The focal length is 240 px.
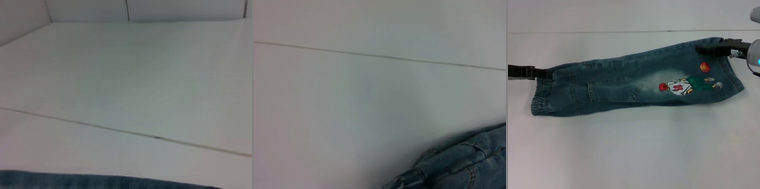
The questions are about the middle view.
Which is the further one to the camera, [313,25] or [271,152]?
[313,25]

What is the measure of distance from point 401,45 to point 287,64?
0.605ft

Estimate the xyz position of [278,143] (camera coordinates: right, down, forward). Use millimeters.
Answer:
(-92, 45, 225)

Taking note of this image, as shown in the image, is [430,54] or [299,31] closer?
[299,31]

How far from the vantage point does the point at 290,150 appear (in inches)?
8.88

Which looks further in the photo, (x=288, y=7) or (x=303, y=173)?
(x=288, y=7)

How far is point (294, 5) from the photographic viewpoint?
13.80 inches

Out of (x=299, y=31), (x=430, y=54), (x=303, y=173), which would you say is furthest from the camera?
(x=430, y=54)

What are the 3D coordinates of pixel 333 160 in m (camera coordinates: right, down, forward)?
(-0.042, 0.063, 0.234)

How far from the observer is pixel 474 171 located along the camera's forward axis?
0.737 feet

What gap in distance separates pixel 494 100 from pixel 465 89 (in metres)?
0.05

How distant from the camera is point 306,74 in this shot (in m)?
0.28

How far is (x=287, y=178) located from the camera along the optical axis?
0.21m

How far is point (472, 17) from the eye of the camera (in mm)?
562

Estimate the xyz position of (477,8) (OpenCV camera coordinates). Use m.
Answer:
(0.251, -0.220, 0.608)

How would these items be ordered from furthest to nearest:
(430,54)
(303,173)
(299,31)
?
(430,54), (299,31), (303,173)

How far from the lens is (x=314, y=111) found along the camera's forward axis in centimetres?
25.9

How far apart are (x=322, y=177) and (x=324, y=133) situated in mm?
44

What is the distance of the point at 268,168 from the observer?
0.689ft

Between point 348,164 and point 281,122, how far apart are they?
7.8cm

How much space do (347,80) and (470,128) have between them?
0.596 ft

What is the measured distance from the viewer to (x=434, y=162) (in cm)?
22.1

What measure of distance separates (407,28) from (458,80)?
0.427 ft
